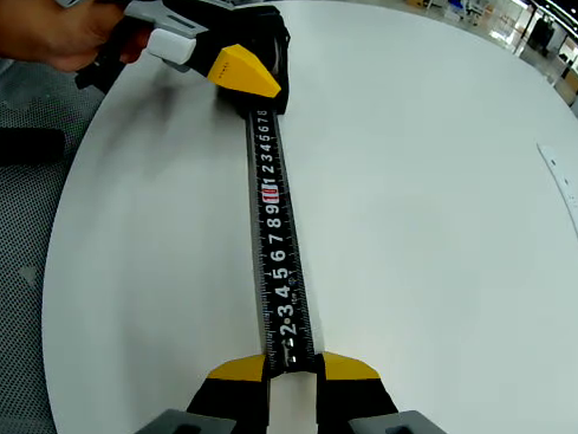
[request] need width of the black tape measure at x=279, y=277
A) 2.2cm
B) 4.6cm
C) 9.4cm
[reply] A
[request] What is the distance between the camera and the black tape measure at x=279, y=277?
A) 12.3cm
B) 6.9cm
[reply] A
